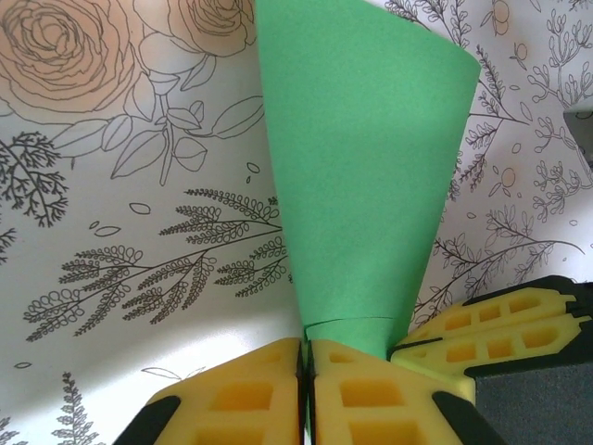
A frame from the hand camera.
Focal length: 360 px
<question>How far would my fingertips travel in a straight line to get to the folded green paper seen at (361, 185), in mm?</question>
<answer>58</answer>
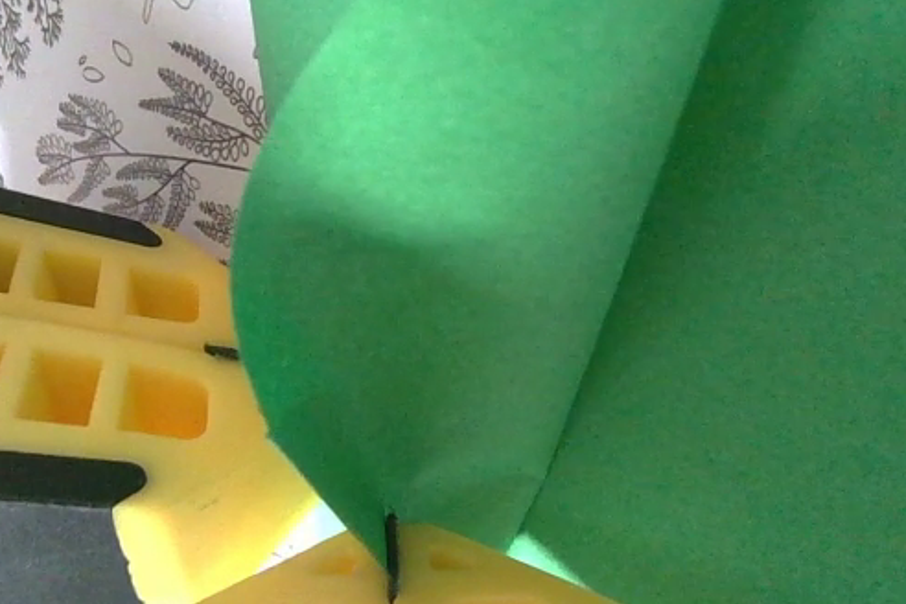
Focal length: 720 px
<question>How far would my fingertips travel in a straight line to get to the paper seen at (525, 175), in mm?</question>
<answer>54</answer>
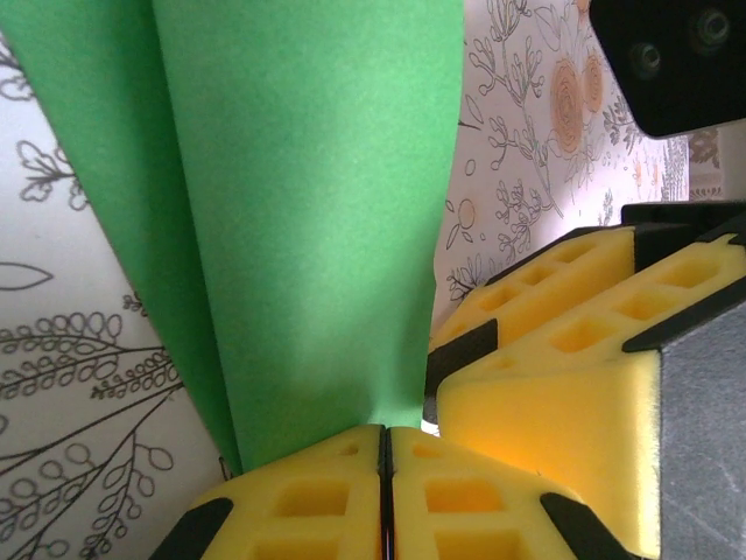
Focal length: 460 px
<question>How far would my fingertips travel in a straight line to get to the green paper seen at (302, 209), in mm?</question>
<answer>54</answer>
